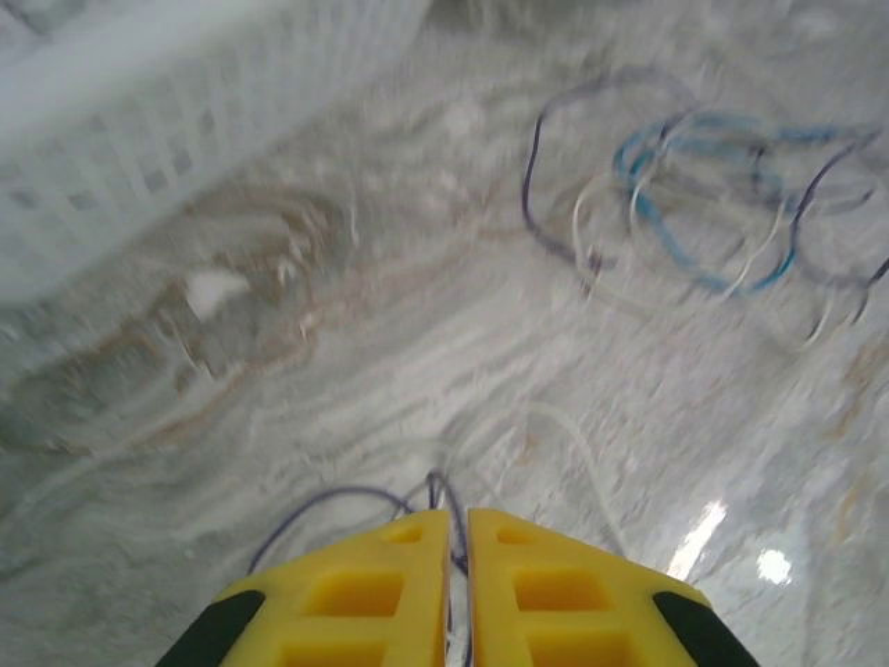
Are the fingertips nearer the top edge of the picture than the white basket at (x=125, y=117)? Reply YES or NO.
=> NO
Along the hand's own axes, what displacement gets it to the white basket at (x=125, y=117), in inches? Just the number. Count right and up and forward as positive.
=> -3.3, 2.5, 3.0
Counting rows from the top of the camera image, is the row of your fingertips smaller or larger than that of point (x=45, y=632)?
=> smaller
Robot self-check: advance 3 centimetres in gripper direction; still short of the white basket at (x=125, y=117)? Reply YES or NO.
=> YES
